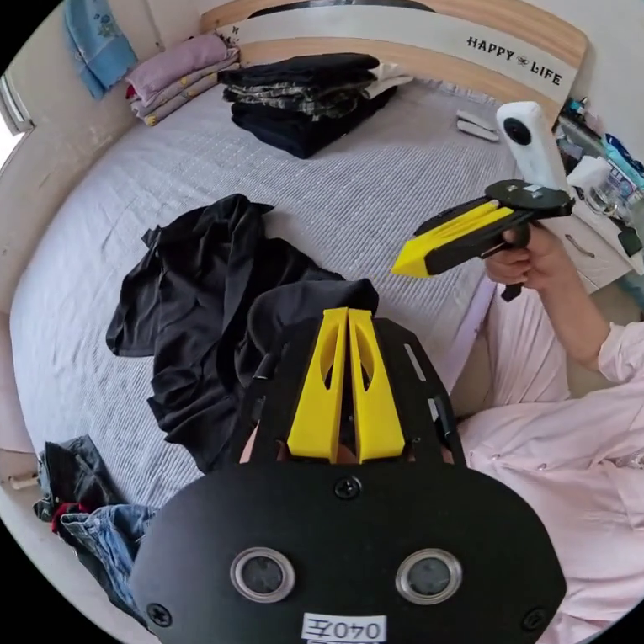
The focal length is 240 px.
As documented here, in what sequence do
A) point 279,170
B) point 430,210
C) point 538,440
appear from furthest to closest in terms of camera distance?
point 279,170 > point 430,210 > point 538,440

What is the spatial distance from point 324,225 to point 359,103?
0.563 m

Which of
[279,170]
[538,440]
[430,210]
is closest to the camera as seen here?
[538,440]

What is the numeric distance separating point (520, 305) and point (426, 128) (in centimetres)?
73.7

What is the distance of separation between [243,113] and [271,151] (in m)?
0.198

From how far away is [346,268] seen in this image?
20.54 inches

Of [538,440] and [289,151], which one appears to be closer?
[538,440]

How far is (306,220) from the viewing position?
0.582 m

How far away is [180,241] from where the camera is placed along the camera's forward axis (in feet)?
1.876

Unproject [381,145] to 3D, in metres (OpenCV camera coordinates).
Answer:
(0.185, -0.591, 0.636)

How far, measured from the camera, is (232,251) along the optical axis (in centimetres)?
51.4

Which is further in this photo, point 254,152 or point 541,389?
point 254,152

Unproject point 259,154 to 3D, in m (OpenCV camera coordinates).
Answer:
(-0.242, -0.587, 0.705)

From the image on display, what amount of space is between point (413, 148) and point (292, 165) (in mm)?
412

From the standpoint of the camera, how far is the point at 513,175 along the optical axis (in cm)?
53.4

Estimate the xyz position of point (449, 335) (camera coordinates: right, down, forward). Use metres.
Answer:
(0.271, 0.032, 0.456)

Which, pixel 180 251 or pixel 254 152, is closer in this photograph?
pixel 180 251

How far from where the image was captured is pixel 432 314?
0.470 m

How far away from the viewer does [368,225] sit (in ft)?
1.797

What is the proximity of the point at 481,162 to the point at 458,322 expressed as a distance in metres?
0.601

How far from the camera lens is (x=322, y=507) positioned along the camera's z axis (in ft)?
0.150

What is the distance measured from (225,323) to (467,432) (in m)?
0.665

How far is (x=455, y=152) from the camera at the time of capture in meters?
0.589
